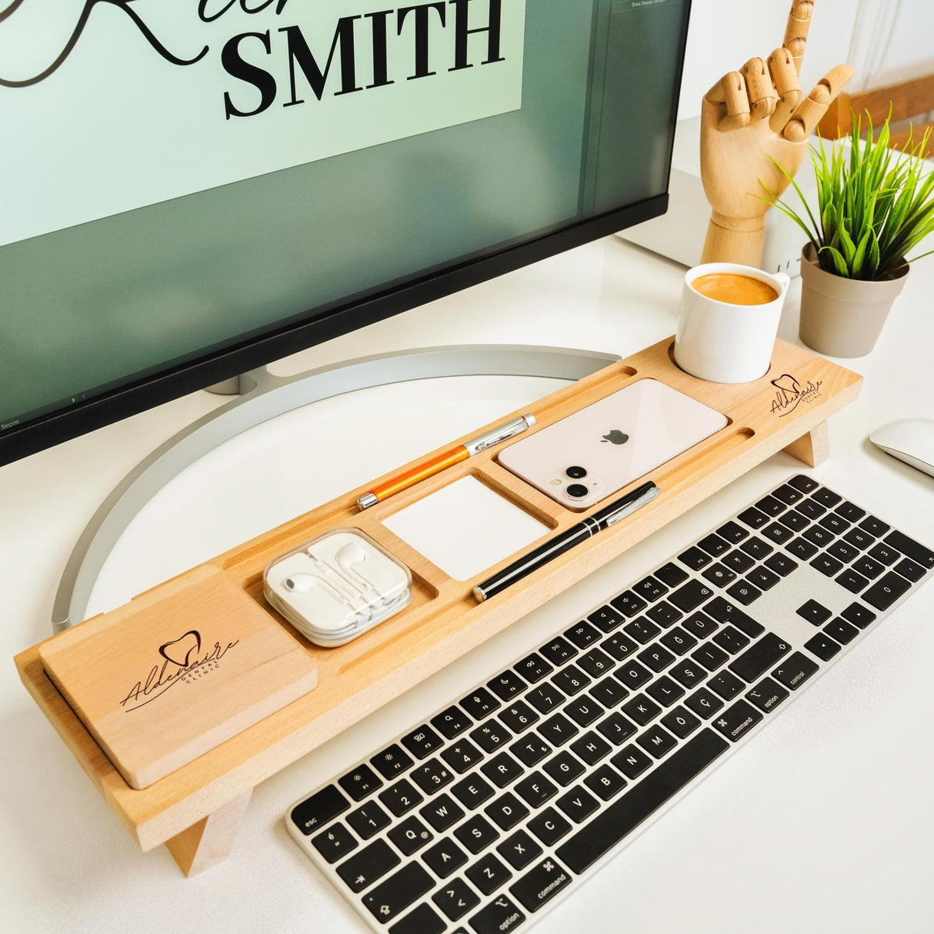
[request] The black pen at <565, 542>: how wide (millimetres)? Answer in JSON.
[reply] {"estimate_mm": 10}
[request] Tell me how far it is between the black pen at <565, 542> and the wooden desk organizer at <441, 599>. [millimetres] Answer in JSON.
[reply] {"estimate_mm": 85}
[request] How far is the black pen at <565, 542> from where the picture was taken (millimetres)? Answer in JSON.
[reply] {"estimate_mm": 831}
